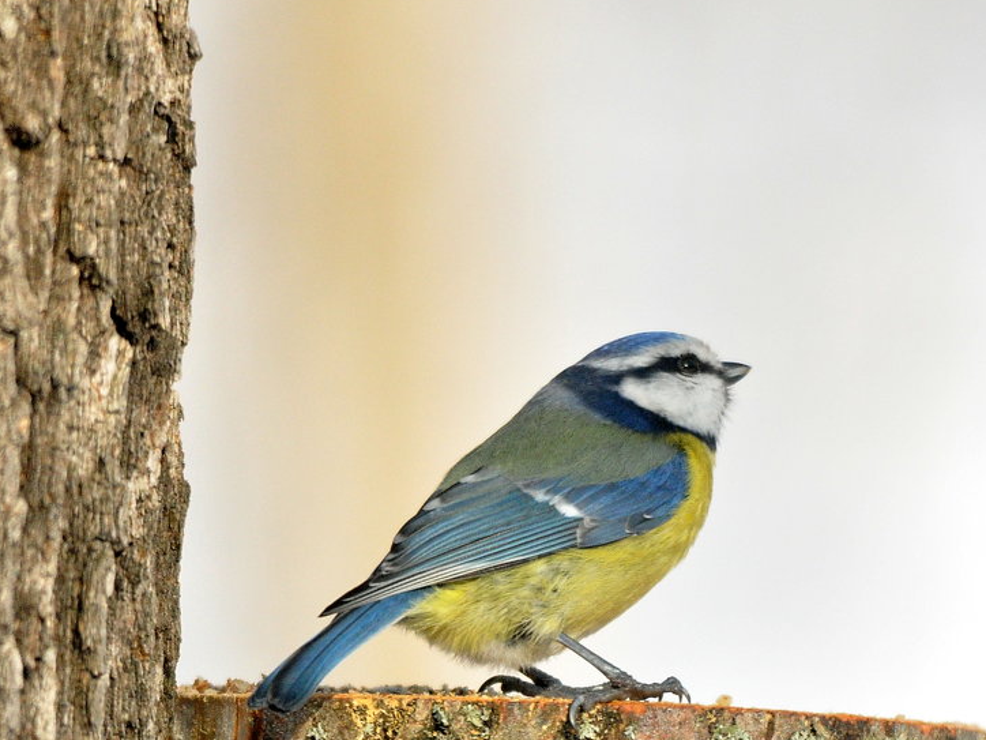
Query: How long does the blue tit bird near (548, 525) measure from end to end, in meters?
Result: 0.121 m end to end.
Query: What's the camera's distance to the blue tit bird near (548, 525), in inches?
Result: About 20.0 in.
